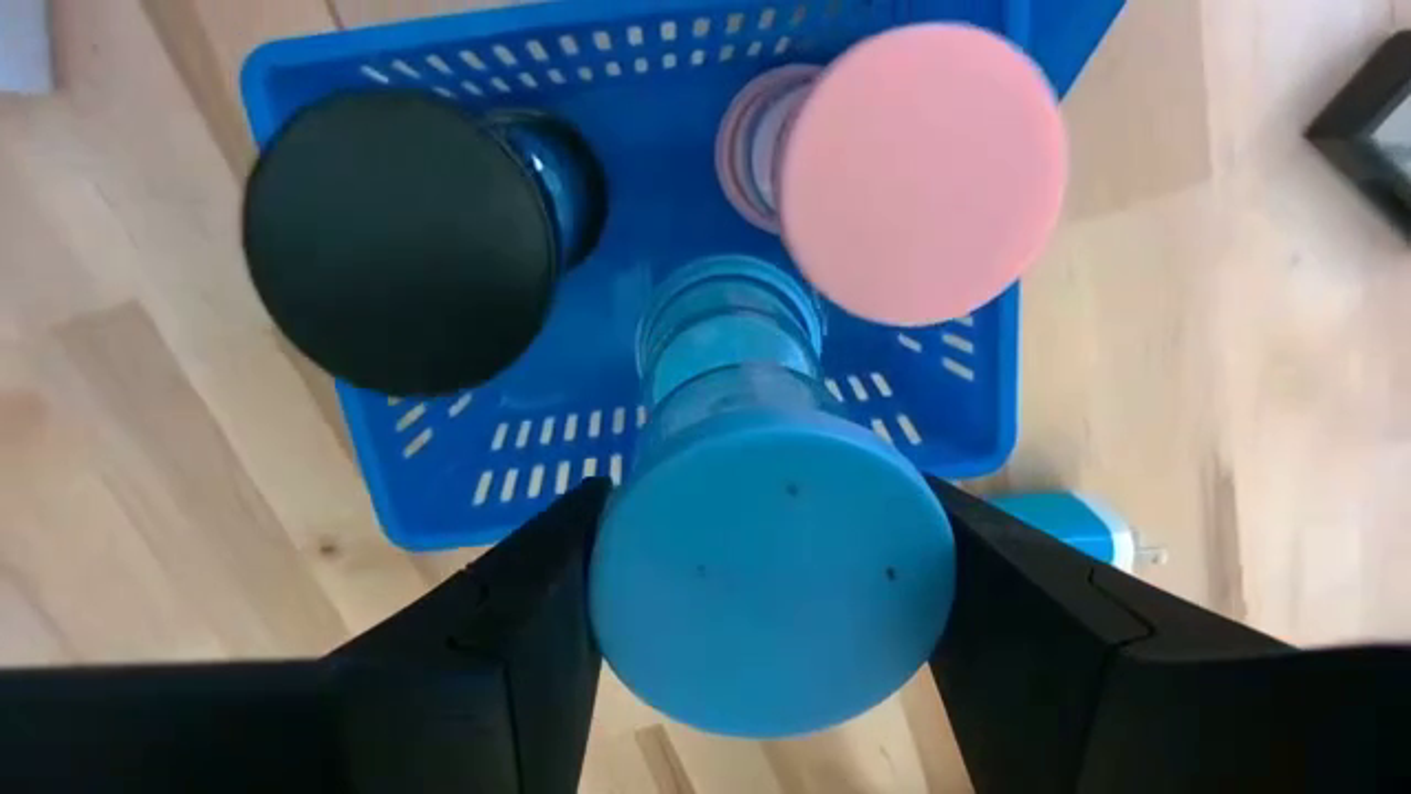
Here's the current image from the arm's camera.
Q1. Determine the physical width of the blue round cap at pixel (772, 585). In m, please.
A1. 0.041 m.

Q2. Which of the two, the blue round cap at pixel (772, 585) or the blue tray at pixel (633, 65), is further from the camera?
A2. The blue tray.

